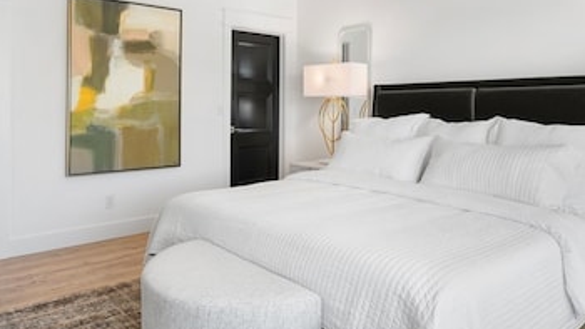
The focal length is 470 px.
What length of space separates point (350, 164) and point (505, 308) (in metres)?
1.82

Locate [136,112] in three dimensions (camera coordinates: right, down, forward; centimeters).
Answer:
(-141, -47, 423)

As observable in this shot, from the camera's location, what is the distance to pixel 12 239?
3.74 m

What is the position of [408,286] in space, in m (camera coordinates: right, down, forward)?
(0.37, 0.39, 1.57)

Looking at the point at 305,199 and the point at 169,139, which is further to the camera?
the point at 169,139

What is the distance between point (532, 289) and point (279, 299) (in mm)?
941

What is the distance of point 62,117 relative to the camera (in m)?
3.89

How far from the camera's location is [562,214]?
91.2 inches

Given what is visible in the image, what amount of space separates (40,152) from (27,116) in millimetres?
312

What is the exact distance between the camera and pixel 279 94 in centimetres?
547

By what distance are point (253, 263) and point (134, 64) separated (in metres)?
2.75

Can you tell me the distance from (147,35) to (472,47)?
2.82m

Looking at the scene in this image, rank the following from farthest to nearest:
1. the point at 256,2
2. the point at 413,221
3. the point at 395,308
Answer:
1. the point at 256,2
2. the point at 413,221
3. the point at 395,308

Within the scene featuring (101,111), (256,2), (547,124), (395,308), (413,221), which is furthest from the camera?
(256,2)

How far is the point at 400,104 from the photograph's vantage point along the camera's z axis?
13.5 ft

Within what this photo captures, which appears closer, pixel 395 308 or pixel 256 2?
pixel 395 308

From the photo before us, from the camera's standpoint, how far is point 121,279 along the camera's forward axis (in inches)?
130

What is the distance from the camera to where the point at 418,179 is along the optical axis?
10.3 ft

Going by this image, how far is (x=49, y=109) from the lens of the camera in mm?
3813

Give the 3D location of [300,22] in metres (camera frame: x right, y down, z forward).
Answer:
(0.08, -1.66, 5.37)

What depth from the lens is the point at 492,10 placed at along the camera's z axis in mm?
3649

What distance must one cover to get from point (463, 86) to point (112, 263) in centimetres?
304

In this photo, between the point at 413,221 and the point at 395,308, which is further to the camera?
the point at 413,221
